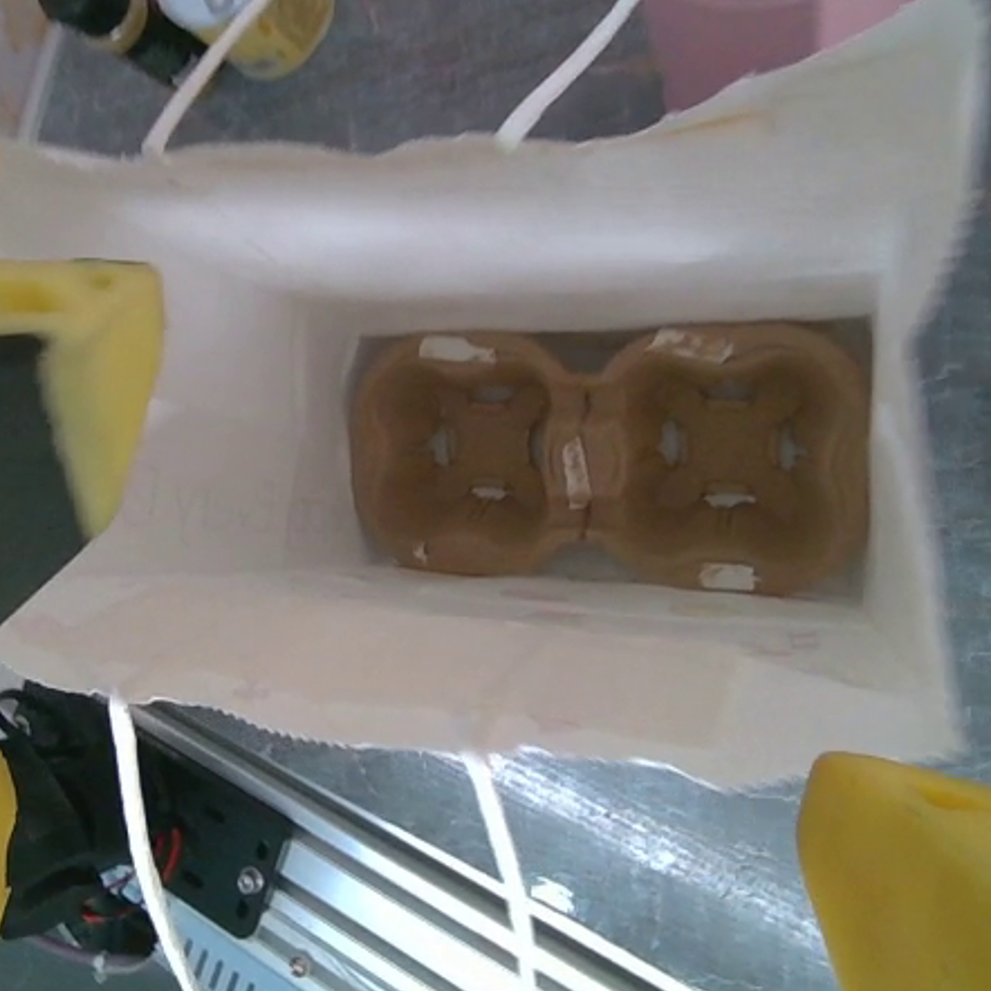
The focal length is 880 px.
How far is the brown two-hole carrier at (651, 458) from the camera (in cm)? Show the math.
Real size: about 21.1 cm
Endpoints: (353, 458), (866, 458)
Size in the image = 866 - 353 = 513 px
Distance from the camera = focal length * real size / size in the image = 880 * 21.1 / 513 = 36.2 cm
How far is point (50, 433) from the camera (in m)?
0.11
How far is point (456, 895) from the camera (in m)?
0.43
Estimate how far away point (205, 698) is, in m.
0.17
